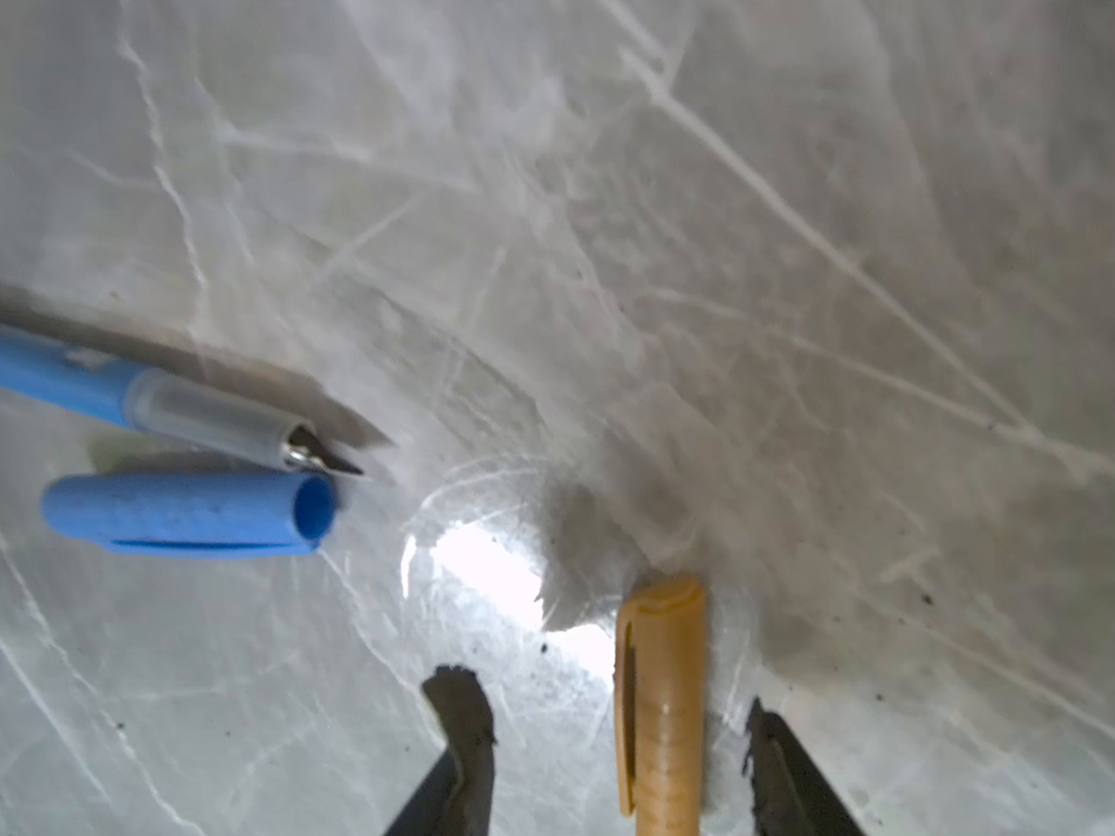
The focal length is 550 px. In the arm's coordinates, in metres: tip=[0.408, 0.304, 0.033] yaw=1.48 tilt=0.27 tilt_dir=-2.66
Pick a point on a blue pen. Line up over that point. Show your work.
Blue pen: pixel (132, 394)
Where the gripper would land: (619, 705)
Error right in the image ≈ -0.090 m
Error up in the image ≈ 0.055 m
Image right, in the arm's axes = (cos(yaw), sin(yaw)) = (cos(1.48), sin(1.48)) = (0.091, 0.996)
Image up, in the arm's axes = (-sin(yaw), cos(yaw)) = (-0.996, 0.091)
Move = error right × image right + error up × image up = -0.090 × (0.091, 0.996) + 0.055 × (-0.996, 0.091) = (-0.063, -0.085) m
Goal = tip + move = (0.408, 0.304) + (-0.063, -0.085) = (0.345, 0.219) m
Length of the move = √((-0.063)² + (-0.085)²) = 0.106 m
Lined up to begin with (within 0.02 m)? 0.106 ≥ 0.02, so no
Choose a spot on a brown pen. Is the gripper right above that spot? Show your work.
Brown pen: pixel (669, 808)
Where the gripper would land: (619, 705)
Error right in the image ≈ 0.010 m
Error up in the image ≈ -0.018 m
Image right, in the arm's axes = (cos(yaw), sin(yaw)) = (cos(1.48), sin(1.48)) = (0.091, 0.996)
Image up, in the arm's axes = (-sin(yaw), cos(yaw)) = (-0.996, 0.091)
Move = error right × image right + error up × image up = 0.010 × (0.091, 0.996) + (-0.018) × (-0.996, 0.091) = (0.019, 0.008) m
Goal = tip + move = (0.408, 0.304) + (0.019, 0.008) = (0.427, 0.312) m
Length of the move = √(0.019² + 0.008²) = 0.021 m
Lined up (within 0.02 m)? 0.021 ≥ 0.02, so no
